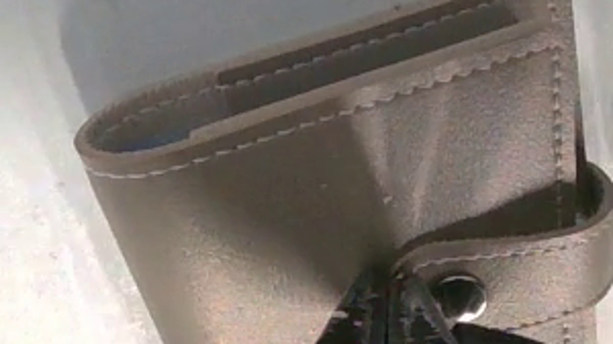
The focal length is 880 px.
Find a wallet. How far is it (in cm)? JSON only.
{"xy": [370, 148], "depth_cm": 13.2}
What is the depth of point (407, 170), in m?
0.14
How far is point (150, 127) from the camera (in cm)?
13.1
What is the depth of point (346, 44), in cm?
13.7
